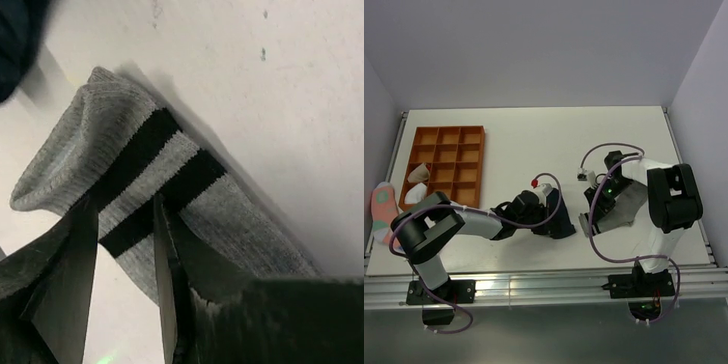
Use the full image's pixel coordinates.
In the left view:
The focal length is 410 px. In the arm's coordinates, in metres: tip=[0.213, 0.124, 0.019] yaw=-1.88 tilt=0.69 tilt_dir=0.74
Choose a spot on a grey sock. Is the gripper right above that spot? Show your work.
Grey sock: pixel (213, 209)
Going straight down, the gripper lands at: (127, 204)
Gap right in the image: about 0.032 m
Gap up in the image: about 0.010 m
Image right, in the arm's axes = (cos(yaw), sin(yaw)) = (cos(-1.88), sin(-1.88)) = (-0.304, -0.953)
Image up, in the arm's axes = (-sin(yaw), cos(yaw)) = (0.953, -0.304)
Move = gap right * image right + gap up * image up = 0.032 * (-0.304, -0.953) + 0.010 * (0.953, -0.304) = (0.000, -0.034) m
Goal = tip + move = (0.213, 0.124) + (0.000, -0.034) = (0.213, 0.090) m
Distance to move = sqrt(0.000^2 + (-0.034)^2) = 0.034 m
Lined up (within 0.02 m)? 0.034 >= 0.02, so no
